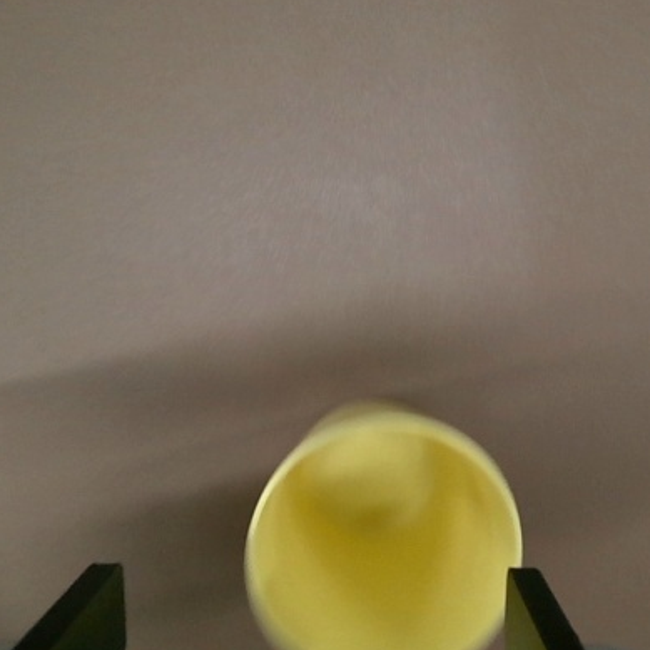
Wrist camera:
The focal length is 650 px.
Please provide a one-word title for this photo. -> Cup
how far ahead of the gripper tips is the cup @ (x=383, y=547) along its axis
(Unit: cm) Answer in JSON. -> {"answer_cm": 8.8}
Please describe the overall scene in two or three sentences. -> A yellow cup is seen from above, with its open end facing the camera, against a plain greyish-brown surface. Two dark gripper fingers are visible at the lower edge of the photo, one on either side of the cup. Soft shadows fall across the surface, and the image is slightly blurred.
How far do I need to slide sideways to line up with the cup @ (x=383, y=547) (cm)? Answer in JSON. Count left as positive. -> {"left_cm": -2.0}
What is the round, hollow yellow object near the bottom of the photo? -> A yellow cup
